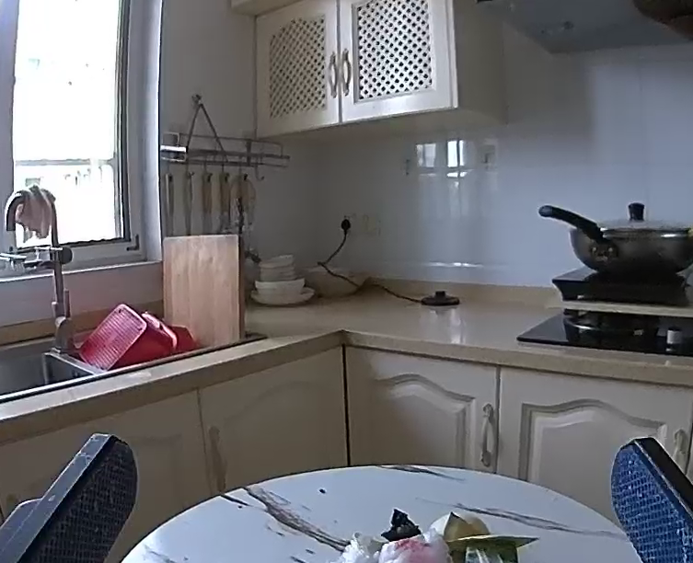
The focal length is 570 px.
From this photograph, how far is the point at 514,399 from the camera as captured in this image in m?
1.04

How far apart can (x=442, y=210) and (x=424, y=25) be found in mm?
573

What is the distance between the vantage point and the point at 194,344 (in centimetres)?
119.2

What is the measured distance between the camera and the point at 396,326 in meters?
1.30

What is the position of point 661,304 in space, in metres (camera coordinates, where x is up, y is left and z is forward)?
(-0.044, -0.592, 0.956)

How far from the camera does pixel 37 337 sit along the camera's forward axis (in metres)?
1.17

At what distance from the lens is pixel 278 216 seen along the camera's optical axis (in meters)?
1.81

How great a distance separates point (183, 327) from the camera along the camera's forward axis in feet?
4.20

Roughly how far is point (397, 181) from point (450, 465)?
37.39 inches

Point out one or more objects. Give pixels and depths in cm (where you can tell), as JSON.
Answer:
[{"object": "L-shaped kitchen counter", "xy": [432, 327]}, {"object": "wok", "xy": [634, 245], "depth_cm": 100.3}, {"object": "sink", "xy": [8, 373], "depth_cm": 109.4}]

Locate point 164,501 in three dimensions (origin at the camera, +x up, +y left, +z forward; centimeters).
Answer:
(-38.1, 32.0, 90.2)

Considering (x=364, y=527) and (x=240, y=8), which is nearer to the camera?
(x=364, y=527)

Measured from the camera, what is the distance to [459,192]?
1.65 m

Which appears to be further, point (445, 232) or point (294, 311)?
point (445, 232)

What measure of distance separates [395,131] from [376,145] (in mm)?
182

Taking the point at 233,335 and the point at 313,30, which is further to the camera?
the point at 313,30

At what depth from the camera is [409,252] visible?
1777mm

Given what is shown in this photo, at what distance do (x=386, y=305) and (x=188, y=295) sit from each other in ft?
1.79
